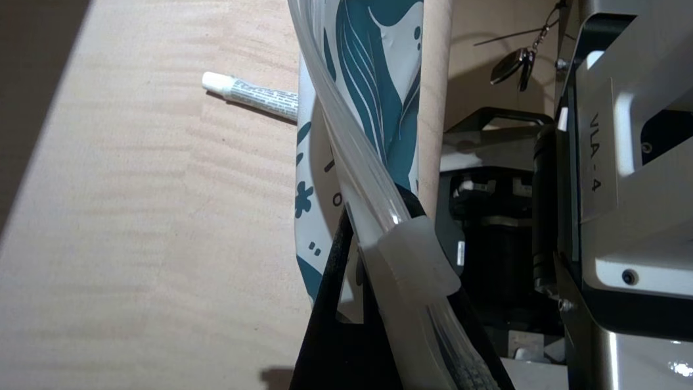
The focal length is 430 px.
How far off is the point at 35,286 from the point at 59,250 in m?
0.019

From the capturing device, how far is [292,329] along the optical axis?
0.192 metres

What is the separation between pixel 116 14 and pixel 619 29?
389mm

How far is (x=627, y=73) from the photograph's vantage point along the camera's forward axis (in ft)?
0.970

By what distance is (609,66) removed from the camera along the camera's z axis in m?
0.321

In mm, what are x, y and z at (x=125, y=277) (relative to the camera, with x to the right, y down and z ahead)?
(-104, 39, 195)

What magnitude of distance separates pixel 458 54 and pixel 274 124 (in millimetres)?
1075

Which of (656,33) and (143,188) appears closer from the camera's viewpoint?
(143,188)

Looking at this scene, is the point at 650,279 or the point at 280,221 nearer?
the point at 280,221

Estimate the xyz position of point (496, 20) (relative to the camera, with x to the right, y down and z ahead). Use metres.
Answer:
(0.420, -0.491, 1.211)

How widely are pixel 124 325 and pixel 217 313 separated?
0.137ft

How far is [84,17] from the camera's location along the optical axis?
238mm

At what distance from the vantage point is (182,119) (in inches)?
8.70

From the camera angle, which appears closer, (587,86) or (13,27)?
(13,27)

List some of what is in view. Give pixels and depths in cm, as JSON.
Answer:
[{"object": "small white tube", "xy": [249, 93], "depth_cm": 21.5}]

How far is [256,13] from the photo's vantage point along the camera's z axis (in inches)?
9.57

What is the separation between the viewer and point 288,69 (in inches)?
9.16

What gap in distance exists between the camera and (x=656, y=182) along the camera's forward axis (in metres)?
0.251
